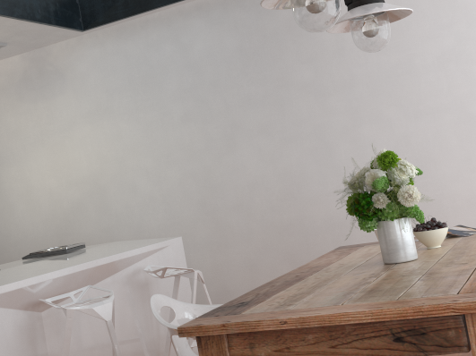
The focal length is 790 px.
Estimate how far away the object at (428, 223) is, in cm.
335.5
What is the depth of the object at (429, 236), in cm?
335.1
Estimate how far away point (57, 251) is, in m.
5.151
